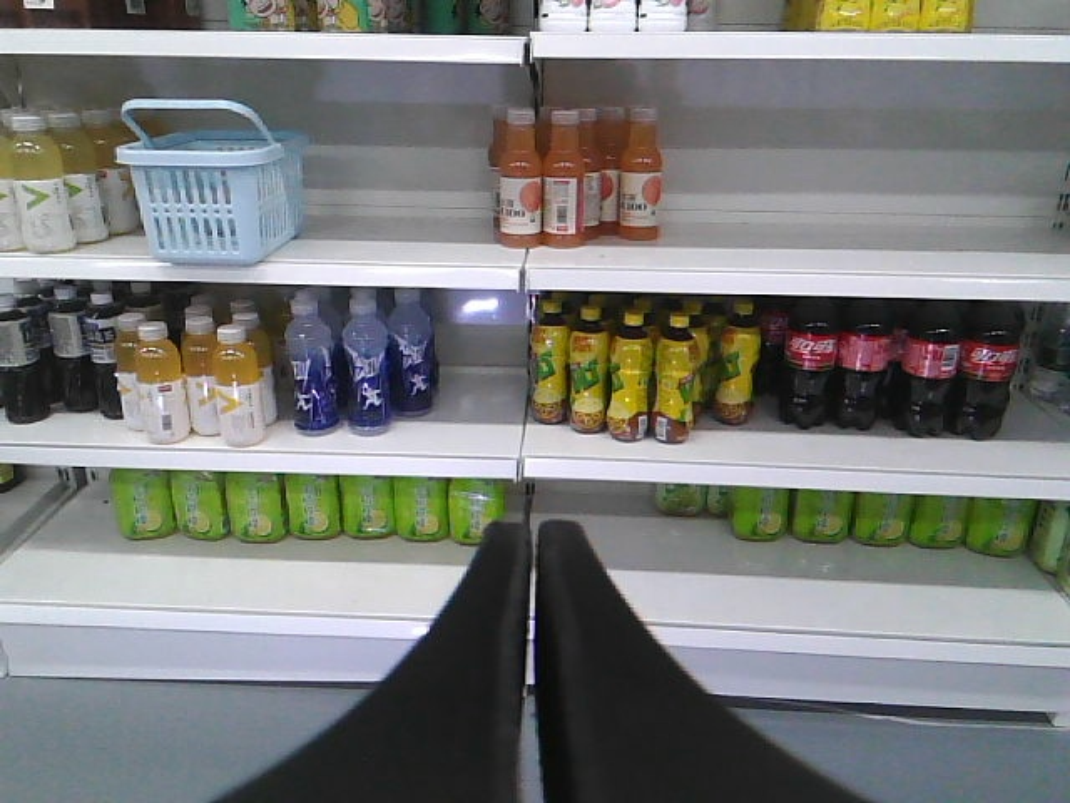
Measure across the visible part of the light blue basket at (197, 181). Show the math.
True size ≈ 24.8 cm
Opposite edges: (135, 180), (302, 184)
Size in pixels = sqrt((302 - 135)^2 + (184 - 180)^2) = 167 px
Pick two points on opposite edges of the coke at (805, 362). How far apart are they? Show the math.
True size ≈ 7.3 cm
Opposite edges: (785, 360), (833, 365)
Size in pixels = sqrt((833 - 785)^2 + (365 - 360)^2) = 48 px
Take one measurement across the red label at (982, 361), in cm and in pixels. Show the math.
True size ≈ 7.9 cm
Opposite edges: (962, 361), (1017, 361)
Size in pixels = 1017 - 962 = 55 px
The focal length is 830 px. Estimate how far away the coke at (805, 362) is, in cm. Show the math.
Distance = focal length * true size / size in pixels = 830 * 7.3 / 48 = 126.2 cm
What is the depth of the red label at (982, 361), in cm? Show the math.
Distance = focal length * true size / size in pixels = 830 * 7.9 / 55 = 119.2 cm
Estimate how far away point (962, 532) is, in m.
1.440
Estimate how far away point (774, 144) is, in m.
1.391
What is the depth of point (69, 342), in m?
1.351
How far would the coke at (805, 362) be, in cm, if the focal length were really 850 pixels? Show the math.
Distance = focal length * true size / size in pixels = 850 * 7.3 / 48 = 129.3 cm
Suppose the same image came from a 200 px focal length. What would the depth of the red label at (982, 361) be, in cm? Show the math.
Distance = focal length * true size / size in pixels = 200 * 7.9 / 55 = 28.7 cm
